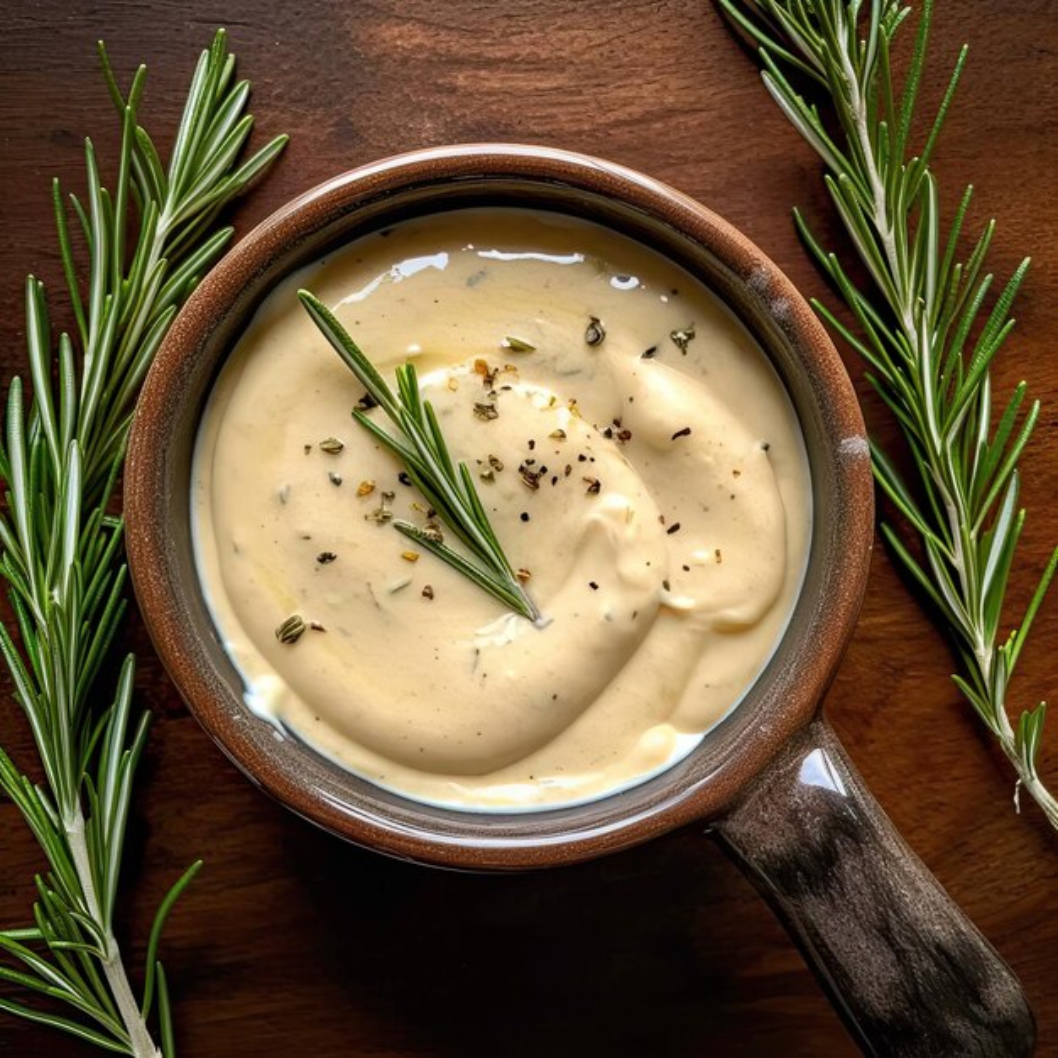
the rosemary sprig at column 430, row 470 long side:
59 millimetres
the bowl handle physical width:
22 millimetres
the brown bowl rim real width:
110 millimetres
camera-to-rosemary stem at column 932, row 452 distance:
308 millimetres
